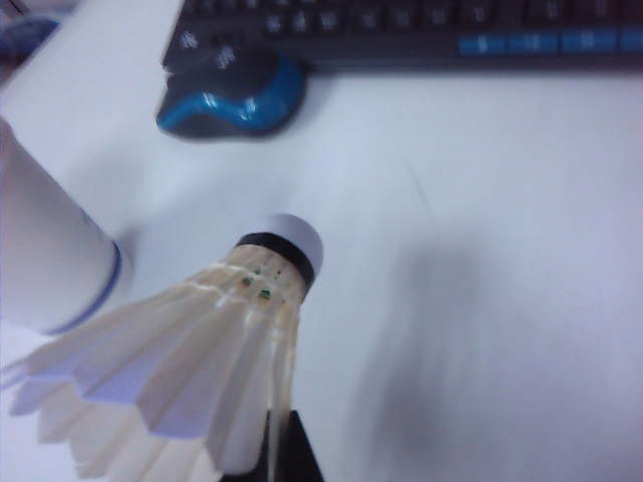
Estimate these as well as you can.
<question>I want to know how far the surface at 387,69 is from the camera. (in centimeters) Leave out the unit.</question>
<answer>26.0</answer>
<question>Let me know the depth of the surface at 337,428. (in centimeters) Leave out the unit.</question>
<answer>16.3</answer>
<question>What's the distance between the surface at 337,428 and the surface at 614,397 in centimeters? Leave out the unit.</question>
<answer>8.9</answer>
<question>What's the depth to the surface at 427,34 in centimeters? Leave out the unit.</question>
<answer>22.9</answer>
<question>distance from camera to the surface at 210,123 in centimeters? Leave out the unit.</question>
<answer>25.8</answer>
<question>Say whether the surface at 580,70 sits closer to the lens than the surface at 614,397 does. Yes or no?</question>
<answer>No</answer>
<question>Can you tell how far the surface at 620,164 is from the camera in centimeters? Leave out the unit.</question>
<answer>17.9</answer>
